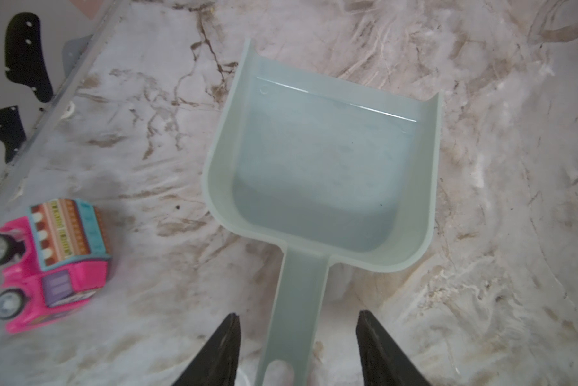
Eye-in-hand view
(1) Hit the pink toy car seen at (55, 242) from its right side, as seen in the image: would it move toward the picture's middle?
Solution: no
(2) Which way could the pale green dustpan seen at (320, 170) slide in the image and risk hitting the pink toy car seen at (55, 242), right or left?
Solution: left
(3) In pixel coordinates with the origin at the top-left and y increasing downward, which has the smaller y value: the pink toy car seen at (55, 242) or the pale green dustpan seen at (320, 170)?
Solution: the pale green dustpan
